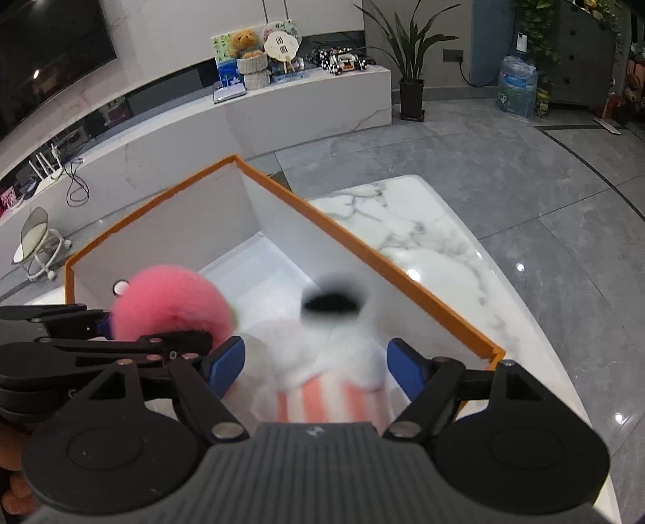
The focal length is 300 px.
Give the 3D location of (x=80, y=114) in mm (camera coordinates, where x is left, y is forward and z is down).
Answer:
(1223, 1035, -812)

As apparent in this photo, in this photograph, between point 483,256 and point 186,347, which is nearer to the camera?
point 186,347

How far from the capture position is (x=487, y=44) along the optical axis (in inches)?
52.87

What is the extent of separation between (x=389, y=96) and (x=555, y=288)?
1.15 m

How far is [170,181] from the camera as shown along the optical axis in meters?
1.28

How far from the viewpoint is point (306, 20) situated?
3.631 feet

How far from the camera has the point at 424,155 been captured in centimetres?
119.4

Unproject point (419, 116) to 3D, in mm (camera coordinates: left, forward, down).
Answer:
(-550, 1409, -835)

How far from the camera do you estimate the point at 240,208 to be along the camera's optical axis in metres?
0.34

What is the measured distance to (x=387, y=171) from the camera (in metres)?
1.14

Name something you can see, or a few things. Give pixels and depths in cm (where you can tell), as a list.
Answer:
- potted plant (411, 81): 128.8 cm
- white marble table (423, 234): 34.9 cm
- water bottle (516, 87)
- long white counter (282, 113): 122.8 cm
- pompom (169, 302): 16.9 cm

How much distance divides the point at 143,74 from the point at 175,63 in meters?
0.17

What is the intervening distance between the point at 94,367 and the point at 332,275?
0.20 m

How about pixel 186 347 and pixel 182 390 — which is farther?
pixel 186 347

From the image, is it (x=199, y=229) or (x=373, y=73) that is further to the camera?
(x=373, y=73)

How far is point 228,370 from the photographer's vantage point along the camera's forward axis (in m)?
0.11

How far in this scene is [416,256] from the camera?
12.88 inches

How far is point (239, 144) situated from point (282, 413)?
1.29 metres
